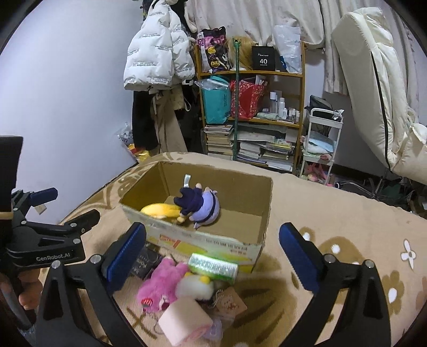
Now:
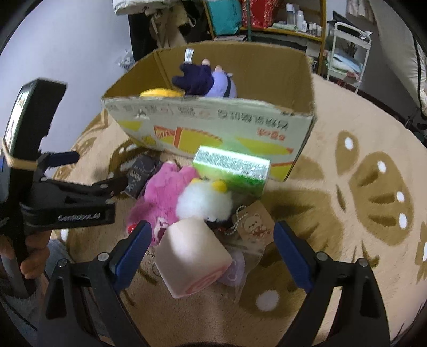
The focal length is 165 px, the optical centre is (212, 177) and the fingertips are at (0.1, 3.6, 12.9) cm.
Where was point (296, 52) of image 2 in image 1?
[265, 177]
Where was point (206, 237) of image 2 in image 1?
[195, 310]
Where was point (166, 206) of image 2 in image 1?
[168, 289]
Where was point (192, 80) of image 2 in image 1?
[188, 204]
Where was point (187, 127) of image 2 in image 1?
[184, 241]
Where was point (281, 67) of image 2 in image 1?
[253, 188]
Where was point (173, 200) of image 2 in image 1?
[173, 285]
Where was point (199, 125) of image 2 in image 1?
[193, 242]
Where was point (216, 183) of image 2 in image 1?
[202, 277]
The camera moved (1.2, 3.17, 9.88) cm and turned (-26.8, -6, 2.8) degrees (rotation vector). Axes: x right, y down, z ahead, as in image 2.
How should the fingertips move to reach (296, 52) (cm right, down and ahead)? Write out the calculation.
Same point in image 1: (265, 177)
Lens distortion: too large to triangulate
Depth by eye: about 14.8 cm
Right of the camera: about 11.0 cm
Down from the camera: about -16.3 cm
Offset = (right, down, depth) - fingertips = (11.0, -16.3, 14.8) - (0.1, 3.6, 12.9) = (10.9, -19.9, 1.9) cm
Between the fingers? no
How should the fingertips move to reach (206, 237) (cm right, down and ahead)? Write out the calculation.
Same point in image 1: (195, 310)
Lens distortion: too large to triangulate
Depth by eye: about 13.1 cm
Right of the camera: about -0.5 cm
Down from the camera: about 5.0 cm
Offset = (right, down, depth) - fingertips = (-0.5, 5.0, 13.1) - (0.1, 3.6, 12.9) = (-0.6, 1.4, 0.2) cm
Between the fingers? maybe
